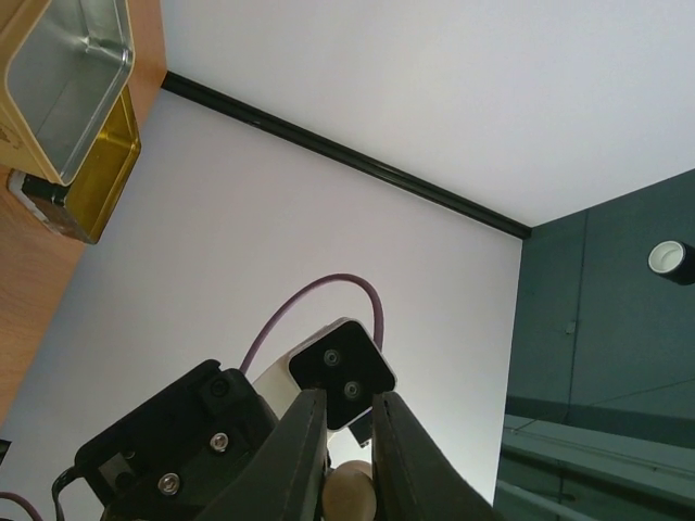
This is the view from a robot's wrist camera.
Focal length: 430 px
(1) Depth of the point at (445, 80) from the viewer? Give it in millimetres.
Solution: about 702 mm
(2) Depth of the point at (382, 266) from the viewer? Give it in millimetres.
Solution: about 968 mm
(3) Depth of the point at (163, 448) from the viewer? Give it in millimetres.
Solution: about 172 mm
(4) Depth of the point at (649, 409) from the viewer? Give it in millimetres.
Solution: about 1927 mm
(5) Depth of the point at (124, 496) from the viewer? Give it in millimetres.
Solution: about 143 mm
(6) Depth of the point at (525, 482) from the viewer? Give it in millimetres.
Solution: about 2386 mm
